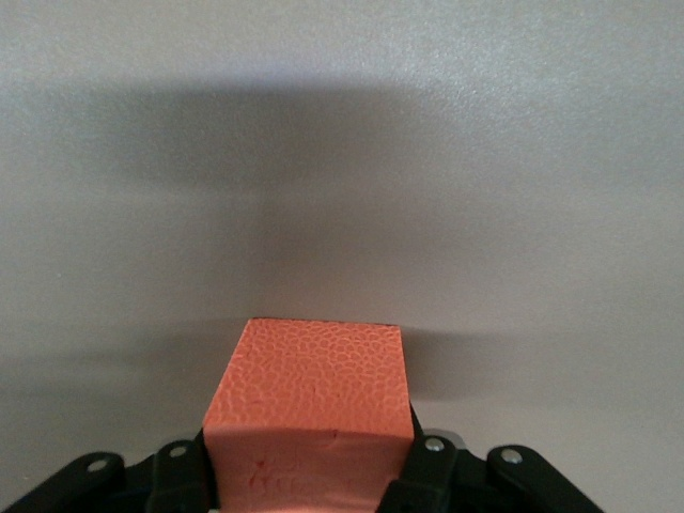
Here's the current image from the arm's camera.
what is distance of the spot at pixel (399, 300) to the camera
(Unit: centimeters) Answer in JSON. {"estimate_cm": 15.7}
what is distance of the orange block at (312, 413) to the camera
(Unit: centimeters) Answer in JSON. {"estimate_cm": 11.9}
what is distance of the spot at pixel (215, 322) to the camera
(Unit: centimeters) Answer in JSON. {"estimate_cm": 16.3}
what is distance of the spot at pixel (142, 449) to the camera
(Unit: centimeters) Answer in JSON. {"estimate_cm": 18.8}
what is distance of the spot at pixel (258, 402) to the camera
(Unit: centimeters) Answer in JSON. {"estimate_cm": 12.1}
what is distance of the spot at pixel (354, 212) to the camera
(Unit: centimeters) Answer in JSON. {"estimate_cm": 14.6}
